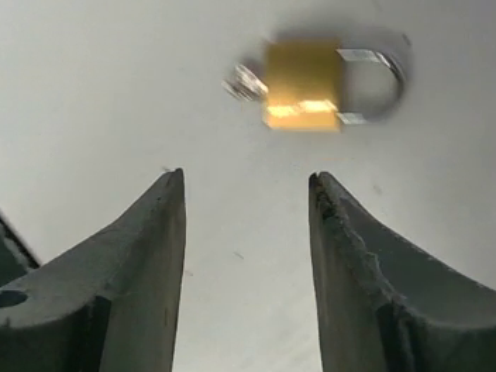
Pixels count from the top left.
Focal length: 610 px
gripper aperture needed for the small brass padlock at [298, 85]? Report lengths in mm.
Something like 36 millimetres.
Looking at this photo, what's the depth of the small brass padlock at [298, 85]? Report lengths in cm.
The small brass padlock at [298, 85] sits about 24.6 centimetres away.
